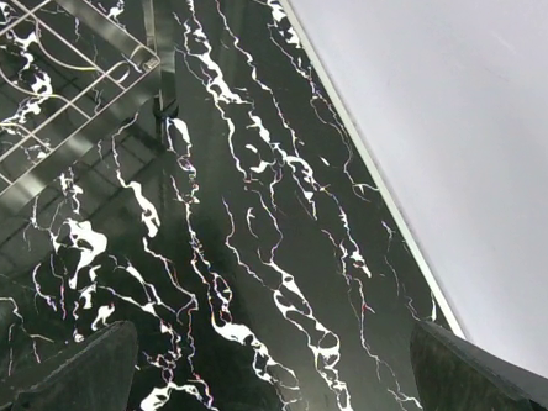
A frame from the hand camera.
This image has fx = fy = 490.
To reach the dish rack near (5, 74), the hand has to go left.
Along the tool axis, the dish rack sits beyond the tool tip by 32.0 cm.
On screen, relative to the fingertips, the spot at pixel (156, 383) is lower.
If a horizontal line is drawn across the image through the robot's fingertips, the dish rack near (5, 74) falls above it.
